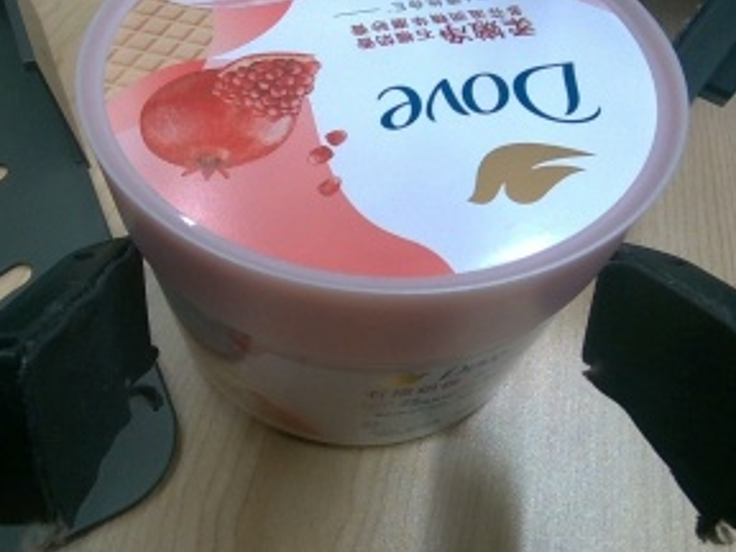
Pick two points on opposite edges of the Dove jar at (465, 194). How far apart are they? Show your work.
Actual size ≈ 6.7 cm
Edges: (113, 194), (658, 194)
Size in pixels = 658 - 113 = 545 px
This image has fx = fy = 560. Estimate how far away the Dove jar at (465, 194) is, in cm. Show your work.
Distance from the camera = focal length * actual size / size in pixels = 560 * 6.7 / 545 = 6.9 cm
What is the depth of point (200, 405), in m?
0.130
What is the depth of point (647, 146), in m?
0.071
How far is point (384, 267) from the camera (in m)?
0.061
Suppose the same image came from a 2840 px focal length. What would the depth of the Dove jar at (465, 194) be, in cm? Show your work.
Distance from the camera = focal length * actual size / size in pixels = 2840 * 6.7 / 545 = 34.9 cm
